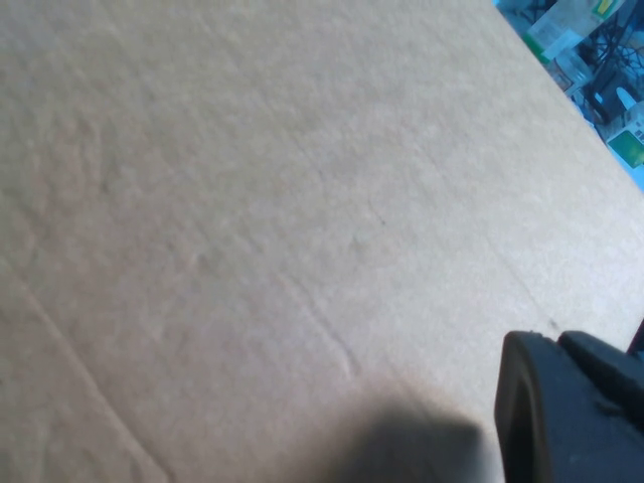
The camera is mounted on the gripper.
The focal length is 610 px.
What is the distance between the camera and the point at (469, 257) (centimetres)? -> about 22.3 centimetres
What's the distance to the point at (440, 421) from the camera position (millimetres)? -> about 181 millimetres
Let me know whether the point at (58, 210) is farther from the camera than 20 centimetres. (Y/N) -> N
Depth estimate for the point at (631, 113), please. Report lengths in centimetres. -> about 163.9 centimetres
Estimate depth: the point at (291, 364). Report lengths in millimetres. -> about 161 millimetres
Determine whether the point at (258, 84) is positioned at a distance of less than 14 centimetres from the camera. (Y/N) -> N
